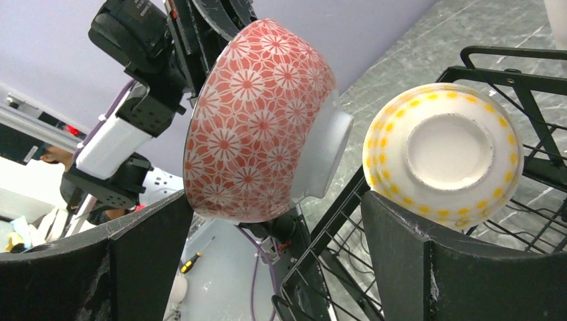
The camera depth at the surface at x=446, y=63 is 58.9 centimeters.
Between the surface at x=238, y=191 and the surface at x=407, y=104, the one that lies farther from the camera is the surface at x=407, y=104.
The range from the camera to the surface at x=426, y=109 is 20.3 centimeters.
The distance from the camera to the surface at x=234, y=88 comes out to 11.8 centimeters.
